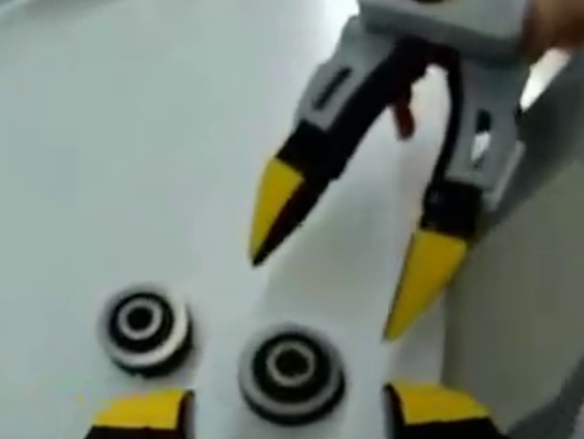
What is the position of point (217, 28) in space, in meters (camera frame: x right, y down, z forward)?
(-0.089, -0.229, 0.434)

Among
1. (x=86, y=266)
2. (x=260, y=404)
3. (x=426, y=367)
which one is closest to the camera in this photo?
(x=260, y=404)

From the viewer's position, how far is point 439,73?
0.37 m

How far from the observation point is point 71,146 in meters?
0.27

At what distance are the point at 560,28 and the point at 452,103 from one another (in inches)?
3.66

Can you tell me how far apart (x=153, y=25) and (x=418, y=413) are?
0.51m

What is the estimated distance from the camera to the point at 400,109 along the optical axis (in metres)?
0.22

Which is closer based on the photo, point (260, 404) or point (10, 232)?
point (260, 404)

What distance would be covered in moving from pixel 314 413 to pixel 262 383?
2.5cm

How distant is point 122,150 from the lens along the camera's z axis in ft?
0.89

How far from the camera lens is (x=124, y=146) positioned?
0.28 m

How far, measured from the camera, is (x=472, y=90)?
15.0cm

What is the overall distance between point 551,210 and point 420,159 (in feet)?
0.34

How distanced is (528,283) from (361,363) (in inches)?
4.41

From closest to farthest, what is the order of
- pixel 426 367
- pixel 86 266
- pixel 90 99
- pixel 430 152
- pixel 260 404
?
pixel 260 404
pixel 426 367
pixel 86 266
pixel 430 152
pixel 90 99

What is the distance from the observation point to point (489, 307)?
0.21 meters

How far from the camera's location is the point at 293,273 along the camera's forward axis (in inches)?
8.16

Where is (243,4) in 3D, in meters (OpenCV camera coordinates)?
(-0.067, -0.302, 0.498)

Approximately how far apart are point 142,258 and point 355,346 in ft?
0.40

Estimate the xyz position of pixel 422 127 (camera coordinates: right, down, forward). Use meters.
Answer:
(0.106, -0.073, 0.304)

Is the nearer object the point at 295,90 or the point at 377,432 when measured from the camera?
the point at 377,432

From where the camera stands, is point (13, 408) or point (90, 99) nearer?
point (13, 408)

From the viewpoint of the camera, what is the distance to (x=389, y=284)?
205mm
